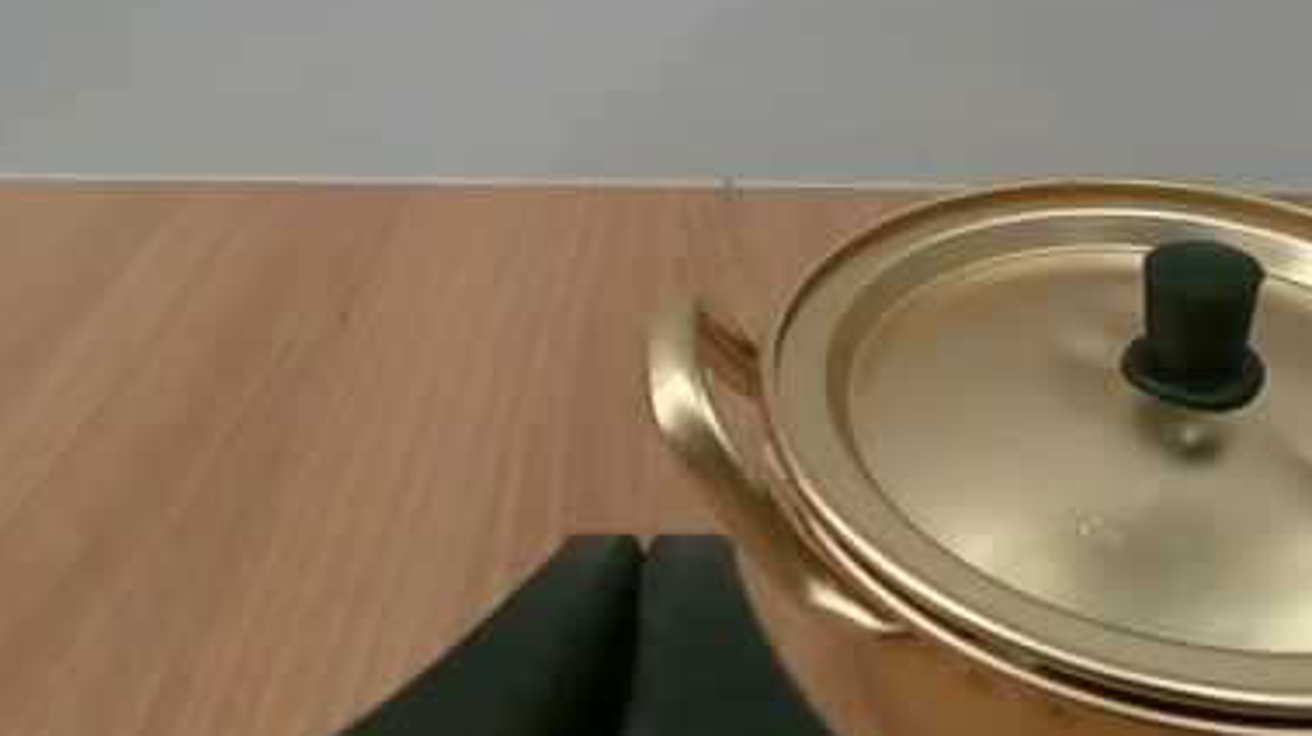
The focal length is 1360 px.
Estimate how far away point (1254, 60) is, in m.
0.482
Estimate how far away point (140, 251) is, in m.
0.453
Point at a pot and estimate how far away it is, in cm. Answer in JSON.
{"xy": [1192, 501], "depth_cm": 24.1}
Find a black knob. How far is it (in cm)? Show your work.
Position in the image: (1192, 359)
Endpoints: (1185, 403), (1220, 244)
Size in the image = sqrt((1220 - 1185)^2 + (403 - 244)^2) = 163 px
Actual size ≈ 3.2 cm
Distance = focal length * actual size / size in the image = 1360 * 3.2 / 163 = 26.7 cm
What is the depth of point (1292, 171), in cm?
50.5
